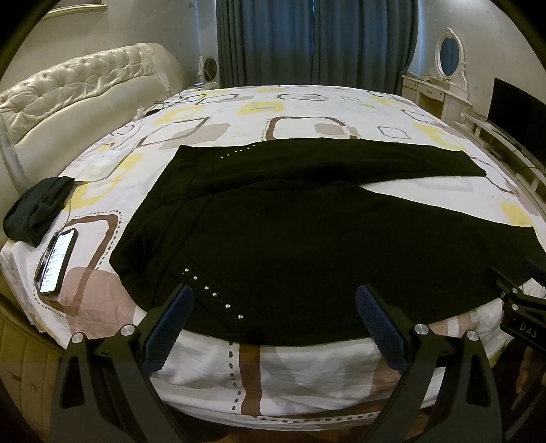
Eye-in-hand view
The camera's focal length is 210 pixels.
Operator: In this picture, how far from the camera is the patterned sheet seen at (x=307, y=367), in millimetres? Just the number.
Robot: 156
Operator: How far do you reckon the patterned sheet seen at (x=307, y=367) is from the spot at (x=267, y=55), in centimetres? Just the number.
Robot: 324.3
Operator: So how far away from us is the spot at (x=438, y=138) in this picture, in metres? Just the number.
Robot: 0.578
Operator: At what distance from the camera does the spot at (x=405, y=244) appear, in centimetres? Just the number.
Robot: 22.8
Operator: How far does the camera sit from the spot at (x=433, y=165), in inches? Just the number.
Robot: 15.1
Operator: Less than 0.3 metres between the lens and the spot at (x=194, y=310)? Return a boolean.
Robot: true
